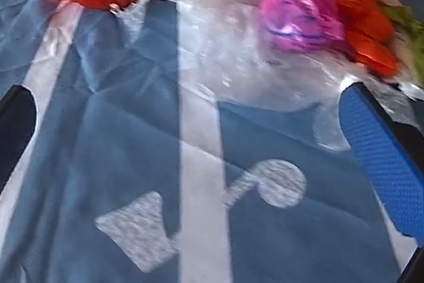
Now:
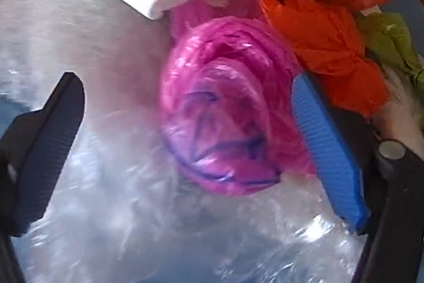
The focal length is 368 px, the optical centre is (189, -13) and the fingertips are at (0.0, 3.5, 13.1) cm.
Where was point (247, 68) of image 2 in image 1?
out of view
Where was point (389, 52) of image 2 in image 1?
[396, 17]
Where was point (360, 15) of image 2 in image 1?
[382, 1]
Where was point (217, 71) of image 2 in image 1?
out of view
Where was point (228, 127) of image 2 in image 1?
[297, 11]
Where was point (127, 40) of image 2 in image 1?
out of view
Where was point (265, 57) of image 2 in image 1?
out of view
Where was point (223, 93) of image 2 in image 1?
[294, 1]
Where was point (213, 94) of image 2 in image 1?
[288, 1]
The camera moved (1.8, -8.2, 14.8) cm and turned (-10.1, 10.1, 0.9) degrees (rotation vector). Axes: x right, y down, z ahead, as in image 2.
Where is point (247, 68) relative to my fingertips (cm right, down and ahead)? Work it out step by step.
In image 1: out of view, so can't triangulate
Depth ~ 14.9 cm
Right of the camera = (x - centre x) * depth / focal length = (247 - 189) * 14.9 / 368 = 2.3 cm
Down from the camera = (y - centre y) * depth / focal length = (68 - (-13)) * 14.9 / 368 = 3.3 cm
From the fingertips = (right, down, depth) - fingertips = (2.3, 3.3, 14.9) - (0.0, 3.5, 13.1) = (2.3, -0.2, 1.8) cm
Would the fingertips close on that exact spot? no
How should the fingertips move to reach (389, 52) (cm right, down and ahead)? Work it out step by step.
In image 1: (396, 17)
Lens distortion: significant, but it mostly cancels in the depth
Without the rotation = (396, 17) rotated by (10.1, -10.1, -0.9) degrees = (318, -51)
Shift in y = -51 - 52 = -103 px
Pixels from centre = -51 - (-13) = -38 px
Depth = (focal length * move down - pixels from centre * move ahead) / shift = (368 * (-8.2) - (-38) * 14.8) / (-103) = (-3017.6 - (-562.4)) / (-103) = -2455.2 / (-103) = 23.8 cm
Right of the camera ~ 14.7 cm
Down from the camera ~ 4.8 cm
From the fingertips = (right, down, depth) - fingertips = (14.7, 4.8, 23.8) - (0.0, 3.5, 13.1) = (14.7, 1.3, 10.7) cm
Would the fingertips close on that exact spot? no
